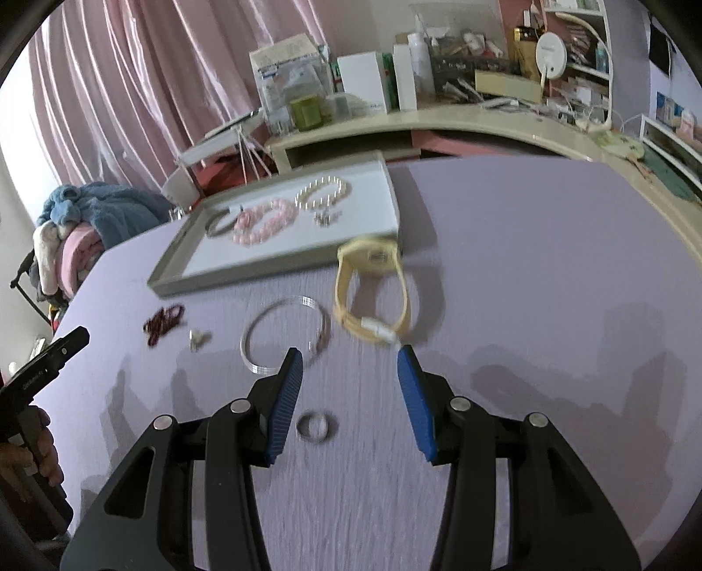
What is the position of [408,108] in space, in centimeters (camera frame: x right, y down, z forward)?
(15.9, -48.9, 61.8)

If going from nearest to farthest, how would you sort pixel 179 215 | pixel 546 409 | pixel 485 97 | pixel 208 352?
pixel 546 409 < pixel 208 352 < pixel 485 97 < pixel 179 215

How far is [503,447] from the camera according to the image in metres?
0.062

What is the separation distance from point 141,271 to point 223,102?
2.611 feet

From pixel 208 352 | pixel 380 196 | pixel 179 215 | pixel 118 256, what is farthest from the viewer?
pixel 179 215

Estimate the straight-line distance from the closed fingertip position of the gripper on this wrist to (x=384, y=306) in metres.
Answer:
0.078

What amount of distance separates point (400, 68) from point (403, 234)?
1.952 ft

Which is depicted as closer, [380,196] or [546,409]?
[546,409]

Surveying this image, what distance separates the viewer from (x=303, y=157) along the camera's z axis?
26.73 inches

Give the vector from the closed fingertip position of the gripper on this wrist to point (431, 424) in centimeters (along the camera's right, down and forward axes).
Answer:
(2.3, 0.5, -5.9)

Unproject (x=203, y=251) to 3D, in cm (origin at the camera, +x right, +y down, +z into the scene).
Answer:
(-19.5, -4.5, 32.1)

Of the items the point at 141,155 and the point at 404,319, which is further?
the point at 141,155

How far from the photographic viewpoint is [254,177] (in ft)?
2.146

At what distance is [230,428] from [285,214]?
28.3cm

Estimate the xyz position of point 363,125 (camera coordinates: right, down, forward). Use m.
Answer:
(0.031, -0.397, 0.587)

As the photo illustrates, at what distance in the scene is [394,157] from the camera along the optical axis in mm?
658

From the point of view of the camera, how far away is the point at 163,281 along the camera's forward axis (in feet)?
0.831

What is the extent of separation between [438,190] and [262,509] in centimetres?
34.2

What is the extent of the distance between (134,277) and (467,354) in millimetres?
473

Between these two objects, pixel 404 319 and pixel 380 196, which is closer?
pixel 404 319

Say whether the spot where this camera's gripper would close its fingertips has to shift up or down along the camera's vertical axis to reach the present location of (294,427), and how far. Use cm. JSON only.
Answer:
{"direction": "down", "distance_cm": 5.2}

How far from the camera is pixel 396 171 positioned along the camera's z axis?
1.128 feet

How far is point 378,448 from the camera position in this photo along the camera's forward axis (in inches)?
5.24

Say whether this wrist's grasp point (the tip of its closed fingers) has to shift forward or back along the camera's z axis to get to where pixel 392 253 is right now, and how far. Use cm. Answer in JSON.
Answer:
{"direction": "forward", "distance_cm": 6.0}

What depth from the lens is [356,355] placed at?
0.178 metres

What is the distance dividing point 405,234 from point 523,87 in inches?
30.44

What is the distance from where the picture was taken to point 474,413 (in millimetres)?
70
